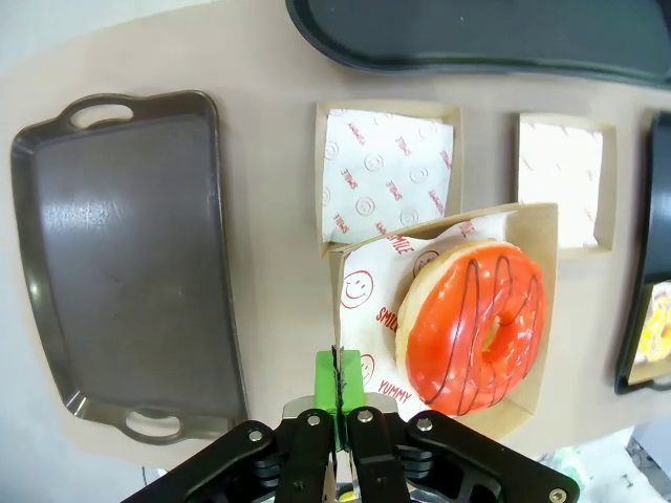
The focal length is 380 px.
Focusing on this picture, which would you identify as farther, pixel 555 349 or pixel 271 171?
pixel 555 349

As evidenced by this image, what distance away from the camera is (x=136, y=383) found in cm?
41.6

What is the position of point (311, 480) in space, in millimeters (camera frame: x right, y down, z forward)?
(-6, 53, 79)

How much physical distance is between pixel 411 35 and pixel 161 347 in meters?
0.426

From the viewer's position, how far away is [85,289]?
38.5 cm

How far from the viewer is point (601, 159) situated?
1.140ft

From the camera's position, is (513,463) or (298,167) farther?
(298,167)

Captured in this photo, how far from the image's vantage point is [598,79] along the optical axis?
31.5cm

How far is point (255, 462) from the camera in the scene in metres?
0.091

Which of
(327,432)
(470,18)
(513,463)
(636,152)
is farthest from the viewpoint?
(636,152)

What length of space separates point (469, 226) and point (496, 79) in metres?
0.254

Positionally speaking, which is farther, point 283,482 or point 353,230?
point 353,230

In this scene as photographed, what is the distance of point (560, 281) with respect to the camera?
0.385 m

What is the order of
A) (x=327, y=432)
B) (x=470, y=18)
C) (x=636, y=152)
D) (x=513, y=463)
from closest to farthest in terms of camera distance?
(x=513, y=463), (x=327, y=432), (x=470, y=18), (x=636, y=152)

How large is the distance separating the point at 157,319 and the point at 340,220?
232mm

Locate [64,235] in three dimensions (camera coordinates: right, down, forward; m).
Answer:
(-0.320, -0.025, 0.368)

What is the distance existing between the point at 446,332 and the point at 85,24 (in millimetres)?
480

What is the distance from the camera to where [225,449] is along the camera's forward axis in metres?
0.090

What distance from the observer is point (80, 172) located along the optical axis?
35.1 cm

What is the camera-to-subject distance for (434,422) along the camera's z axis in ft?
0.316

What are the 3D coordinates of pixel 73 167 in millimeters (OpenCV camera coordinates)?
(-296, -101, 350)

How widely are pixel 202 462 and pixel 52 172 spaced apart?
42.7 centimetres

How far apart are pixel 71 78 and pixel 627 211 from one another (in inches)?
26.65
